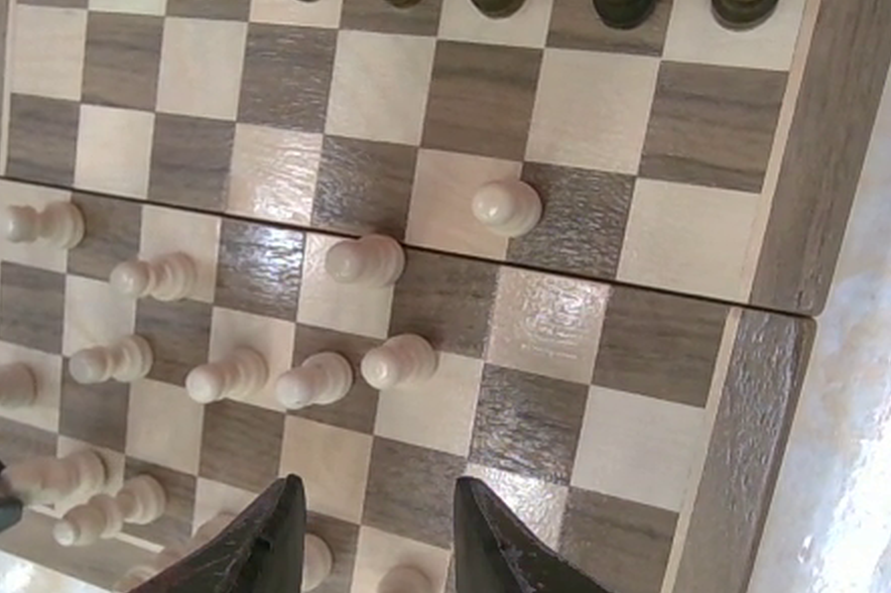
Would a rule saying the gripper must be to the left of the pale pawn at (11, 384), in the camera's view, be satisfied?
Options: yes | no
no
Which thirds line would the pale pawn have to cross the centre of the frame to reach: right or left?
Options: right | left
right
